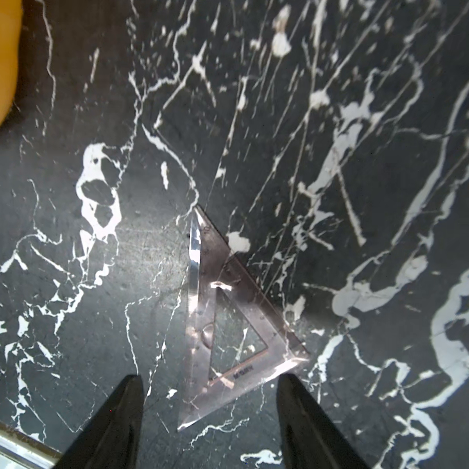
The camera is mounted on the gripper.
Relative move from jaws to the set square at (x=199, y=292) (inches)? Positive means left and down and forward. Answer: 0.3, -0.3, 1.7
